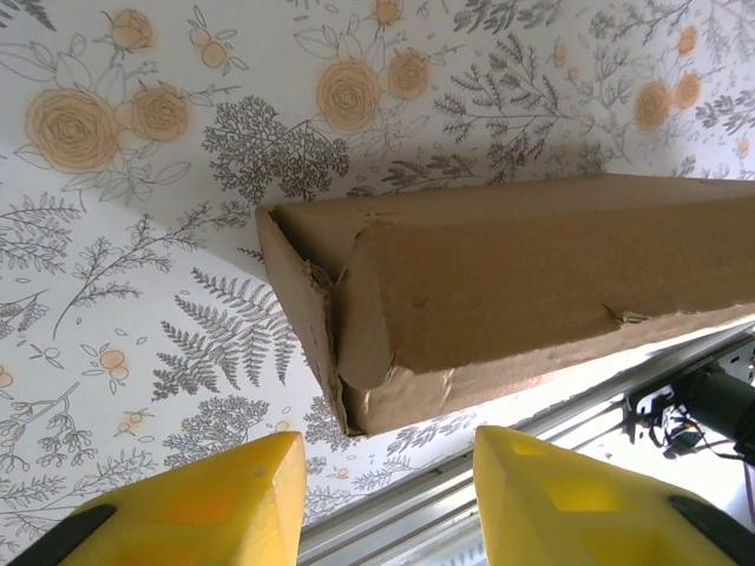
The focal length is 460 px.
To reach the box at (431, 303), the hand has to go right.
Ignoring sideways offset, the box is ahead of the fingertips along the gripper's pointing direction by 5 cm.
